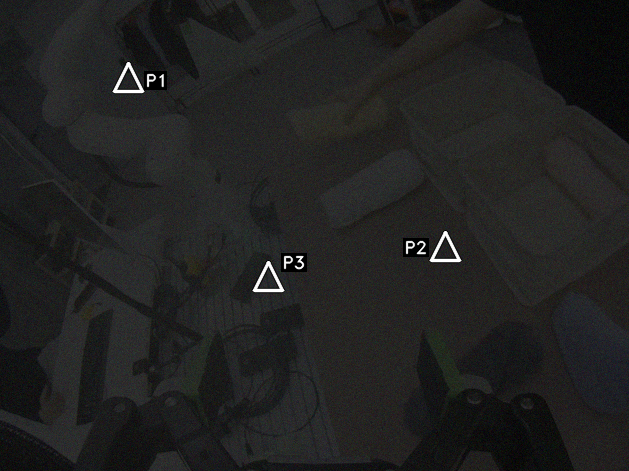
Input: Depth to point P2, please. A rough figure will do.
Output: 61 cm
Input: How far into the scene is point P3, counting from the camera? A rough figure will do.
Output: 96 cm
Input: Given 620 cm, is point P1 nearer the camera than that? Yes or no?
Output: yes
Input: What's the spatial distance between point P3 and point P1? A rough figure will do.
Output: 385 cm
